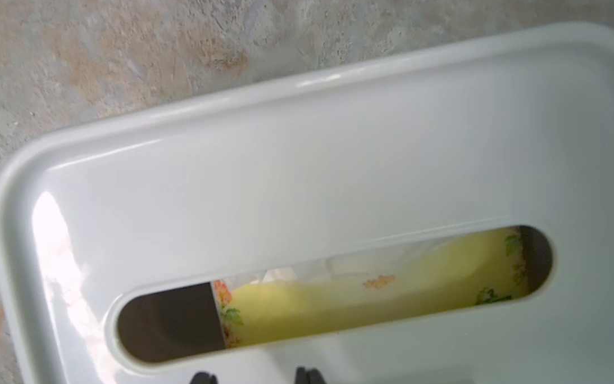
Point (x=9, y=184) sits 12.8 centimeters from the camera.
The actual distance between point (x=273, y=17) and point (x=177, y=263) is close to 11.4 centimeters.
Checking point (x=177, y=263) against point (x=273, y=17), the farther from the camera turns out to be point (x=273, y=17).
Measured point to point, point (x=9, y=184) and point (x=326, y=94) are 12.4 centimeters apart.
From the viewpoint of this photo, point (x=326, y=94) is 13.9 centimeters away.
